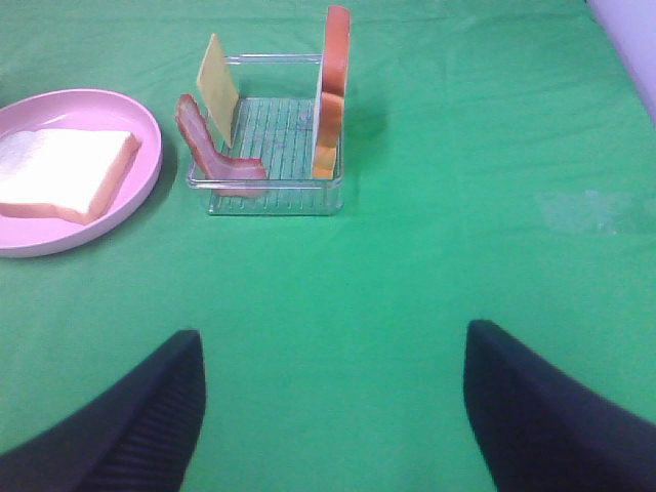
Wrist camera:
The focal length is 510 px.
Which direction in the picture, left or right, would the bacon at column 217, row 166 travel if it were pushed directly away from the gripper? left
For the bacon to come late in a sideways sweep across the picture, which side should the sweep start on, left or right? right
